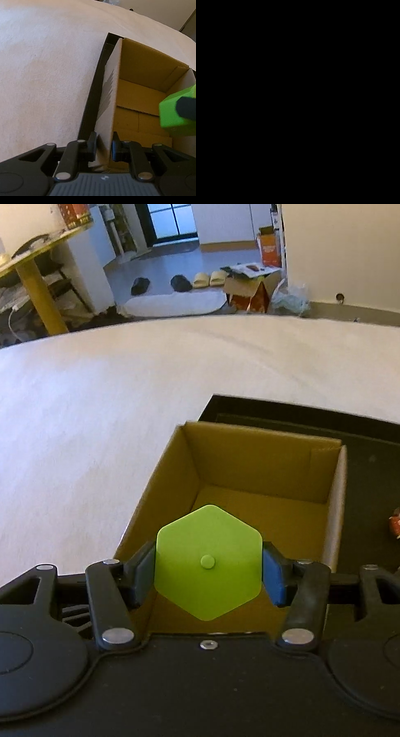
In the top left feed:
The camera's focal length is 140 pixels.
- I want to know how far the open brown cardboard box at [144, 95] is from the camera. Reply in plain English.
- Relative to the camera, the open brown cardboard box at [144, 95] sits at a depth of 26.9 cm.
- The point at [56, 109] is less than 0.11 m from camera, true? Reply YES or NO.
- NO
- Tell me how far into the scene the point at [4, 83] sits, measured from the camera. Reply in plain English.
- From the lens, the point at [4, 83] is about 22.5 cm away.
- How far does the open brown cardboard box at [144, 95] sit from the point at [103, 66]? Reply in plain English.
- The segment joining the point at [103, 66] and the open brown cardboard box at [144, 95] has a length of 10.4 cm.
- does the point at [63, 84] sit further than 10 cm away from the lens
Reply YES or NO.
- YES
